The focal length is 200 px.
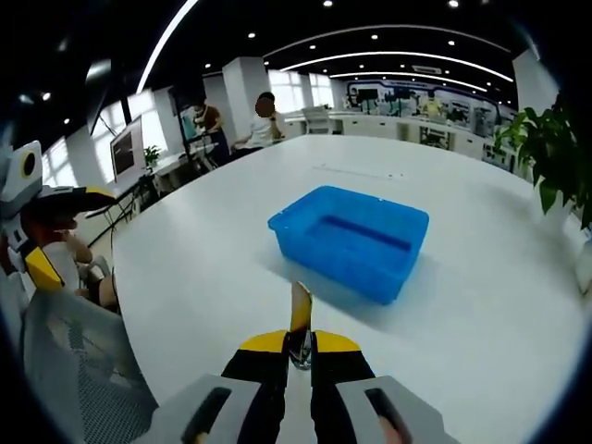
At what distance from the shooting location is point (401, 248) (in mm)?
229

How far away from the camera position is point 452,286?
0.171 metres

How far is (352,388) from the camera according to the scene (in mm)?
48

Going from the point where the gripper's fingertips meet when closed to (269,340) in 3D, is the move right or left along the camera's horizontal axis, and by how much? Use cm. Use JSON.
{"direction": "left", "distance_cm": 1.8}

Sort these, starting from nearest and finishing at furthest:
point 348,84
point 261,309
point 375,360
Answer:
point 375,360 → point 261,309 → point 348,84

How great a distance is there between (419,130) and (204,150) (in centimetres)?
397.3

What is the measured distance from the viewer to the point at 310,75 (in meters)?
4.271

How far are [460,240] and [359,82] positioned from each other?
6.382 m

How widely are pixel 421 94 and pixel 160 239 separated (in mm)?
5484

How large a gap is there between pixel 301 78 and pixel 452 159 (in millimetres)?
5502

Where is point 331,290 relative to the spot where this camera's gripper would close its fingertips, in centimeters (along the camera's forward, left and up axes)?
(7.9, -3.2, 0.2)

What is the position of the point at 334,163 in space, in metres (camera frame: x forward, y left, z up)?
(0.551, -0.108, 0.216)

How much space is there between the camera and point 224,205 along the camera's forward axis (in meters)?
0.421

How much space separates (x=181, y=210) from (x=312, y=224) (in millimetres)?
374

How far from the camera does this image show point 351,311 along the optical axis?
180 mm

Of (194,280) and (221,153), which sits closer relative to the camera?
(194,280)

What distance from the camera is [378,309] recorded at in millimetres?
175

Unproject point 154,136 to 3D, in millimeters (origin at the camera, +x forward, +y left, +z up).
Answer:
(2813, 2931, 2029)

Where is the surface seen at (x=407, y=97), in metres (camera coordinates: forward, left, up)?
(3.160, -2.534, 3.204)

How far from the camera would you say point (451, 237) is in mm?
233

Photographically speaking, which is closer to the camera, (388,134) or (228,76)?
(388,134)

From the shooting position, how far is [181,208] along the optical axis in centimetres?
46.8

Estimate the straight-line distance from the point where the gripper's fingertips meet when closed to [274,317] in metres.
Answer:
0.071

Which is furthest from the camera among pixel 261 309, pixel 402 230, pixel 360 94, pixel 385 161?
pixel 360 94

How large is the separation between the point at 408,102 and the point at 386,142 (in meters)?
4.260

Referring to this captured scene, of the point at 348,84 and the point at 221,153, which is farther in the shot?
the point at 348,84

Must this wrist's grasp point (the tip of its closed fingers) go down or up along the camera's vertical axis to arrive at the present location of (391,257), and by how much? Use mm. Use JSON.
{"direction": "up", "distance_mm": 34}
